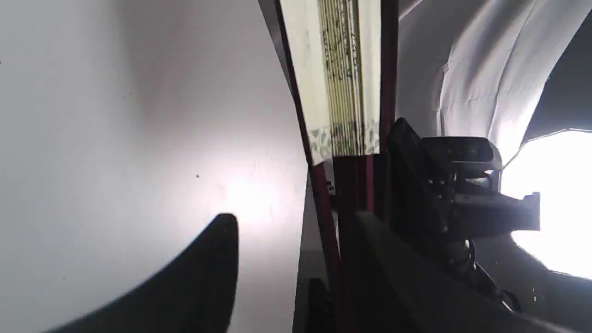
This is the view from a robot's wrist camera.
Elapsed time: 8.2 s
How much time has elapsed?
The elapsed time is 8.2 s.

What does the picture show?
A wrist or gripper camera view of a pale, shiny surface beside a long dark red and black object with a cream patterned panel, with black equipment and a bright light on the right.

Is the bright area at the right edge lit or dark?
Brightly lit

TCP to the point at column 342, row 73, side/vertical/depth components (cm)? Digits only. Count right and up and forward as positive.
(2.7, 2.7, 12.3)

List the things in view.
Pale surface, dark gripper fingers, cream patterned panel, dark red strips, black equipment, whitish sheet-like material, bright light

